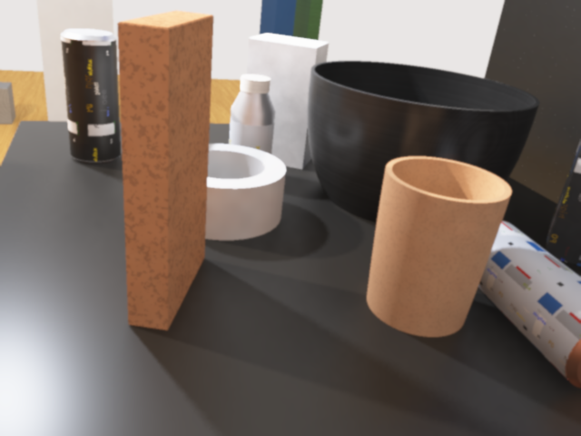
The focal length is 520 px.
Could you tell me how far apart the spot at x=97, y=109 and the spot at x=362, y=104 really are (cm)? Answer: 27.8
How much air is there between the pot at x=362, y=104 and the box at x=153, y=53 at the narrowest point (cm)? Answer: 14.2
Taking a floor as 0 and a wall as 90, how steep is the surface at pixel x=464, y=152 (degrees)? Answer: 86
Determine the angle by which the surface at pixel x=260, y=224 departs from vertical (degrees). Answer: 0
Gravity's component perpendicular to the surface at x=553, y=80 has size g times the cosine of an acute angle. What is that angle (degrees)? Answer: 90
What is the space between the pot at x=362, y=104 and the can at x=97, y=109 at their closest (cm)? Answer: 20.2
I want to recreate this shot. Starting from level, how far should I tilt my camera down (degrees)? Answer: 25
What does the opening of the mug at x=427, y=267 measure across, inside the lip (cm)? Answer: 7.2
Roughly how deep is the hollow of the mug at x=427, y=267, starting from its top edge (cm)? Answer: 9.8
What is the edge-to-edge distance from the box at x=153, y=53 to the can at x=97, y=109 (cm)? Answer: 20.7
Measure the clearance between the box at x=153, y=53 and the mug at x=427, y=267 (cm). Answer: 12.4
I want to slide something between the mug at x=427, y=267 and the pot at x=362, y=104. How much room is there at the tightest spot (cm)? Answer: 3.1
